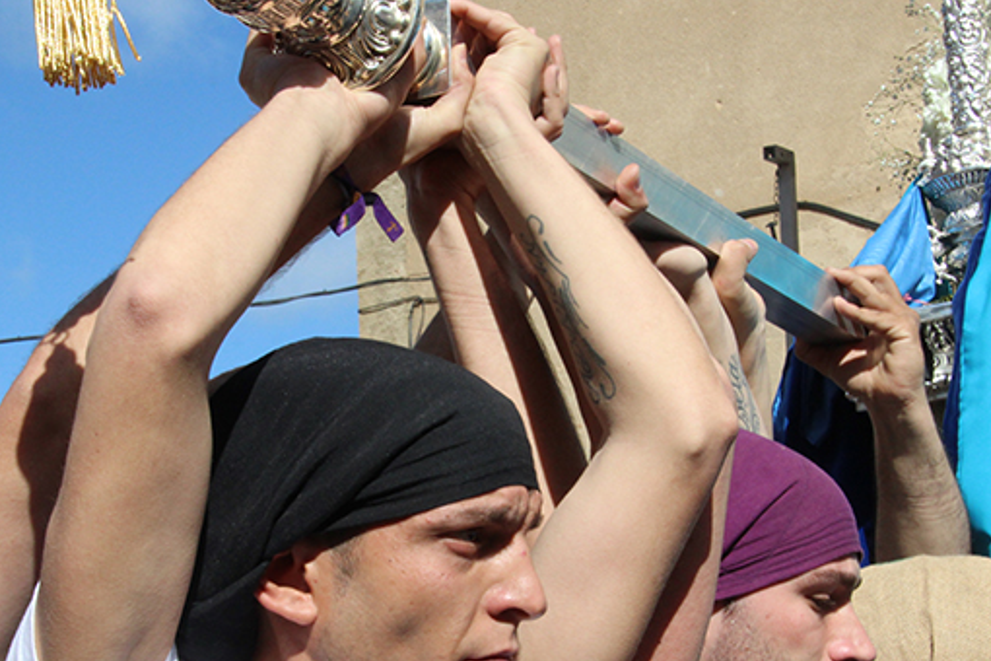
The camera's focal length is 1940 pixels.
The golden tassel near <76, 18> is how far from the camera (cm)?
134.5
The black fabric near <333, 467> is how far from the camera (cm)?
147.1
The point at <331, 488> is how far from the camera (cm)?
146.7
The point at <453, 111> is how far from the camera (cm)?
176.6
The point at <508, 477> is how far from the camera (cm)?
152.7
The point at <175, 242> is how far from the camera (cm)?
137.5
